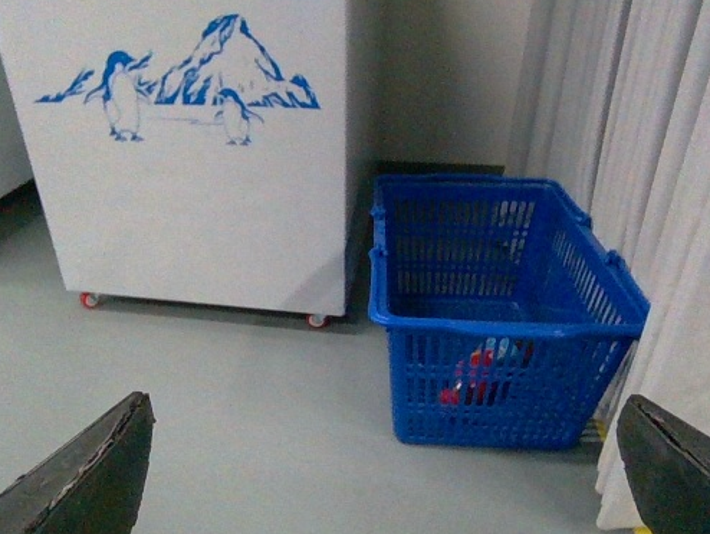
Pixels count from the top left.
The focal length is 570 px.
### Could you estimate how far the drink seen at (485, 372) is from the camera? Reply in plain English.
Relative to the camera, the drink seen at (485, 372) sits at a depth of 0.740 m.

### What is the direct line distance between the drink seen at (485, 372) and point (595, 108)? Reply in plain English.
Measured point to point, the drink seen at (485, 372) and point (595, 108) are 0.418 m apart.

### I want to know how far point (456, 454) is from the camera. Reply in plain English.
The depth of point (456, 454) is 0.804 m.

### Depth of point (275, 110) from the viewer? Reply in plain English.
The z-distance from the camera to point (275, 110) is 0.825 m.

